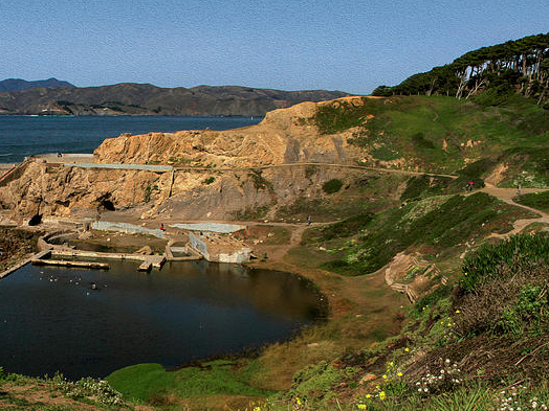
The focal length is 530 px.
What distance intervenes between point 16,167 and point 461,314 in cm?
6556

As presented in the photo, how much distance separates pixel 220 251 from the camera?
47671mm

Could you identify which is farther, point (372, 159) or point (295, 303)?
point (372, 159)

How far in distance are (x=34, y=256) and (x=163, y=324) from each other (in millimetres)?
20986

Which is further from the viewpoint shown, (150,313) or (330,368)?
(150,313)

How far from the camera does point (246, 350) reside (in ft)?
98.3

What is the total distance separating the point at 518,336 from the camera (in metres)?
14.9

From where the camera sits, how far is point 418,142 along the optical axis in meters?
68.7

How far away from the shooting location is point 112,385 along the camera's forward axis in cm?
2568

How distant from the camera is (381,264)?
135ft

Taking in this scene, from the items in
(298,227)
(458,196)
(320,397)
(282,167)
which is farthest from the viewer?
(282,167)

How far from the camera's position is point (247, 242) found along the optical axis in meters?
53.1

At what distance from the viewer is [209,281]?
4295cm

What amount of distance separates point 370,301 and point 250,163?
3629 centimetres

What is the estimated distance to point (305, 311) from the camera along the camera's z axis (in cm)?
3567

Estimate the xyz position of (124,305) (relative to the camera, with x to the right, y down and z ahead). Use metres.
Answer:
(-10.74, 7.18, 37.53)

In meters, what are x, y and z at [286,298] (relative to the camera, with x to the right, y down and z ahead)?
(0.88, 6.81, 38.33)

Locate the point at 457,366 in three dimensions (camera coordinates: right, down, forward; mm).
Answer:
(4951, 4372, 14203)

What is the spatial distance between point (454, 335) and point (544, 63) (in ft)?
229

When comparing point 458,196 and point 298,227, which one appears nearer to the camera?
point 458,196

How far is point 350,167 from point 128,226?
2774cm

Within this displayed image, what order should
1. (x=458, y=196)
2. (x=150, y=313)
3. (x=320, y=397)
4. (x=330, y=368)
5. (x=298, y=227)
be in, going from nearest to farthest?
1. (x=320, y=397)
2. (x=330, y=368)
3. (x=150, y=313)
4. (x=458, y=196)
5. (x=298, y=227)

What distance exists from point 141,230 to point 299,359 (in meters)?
33.2
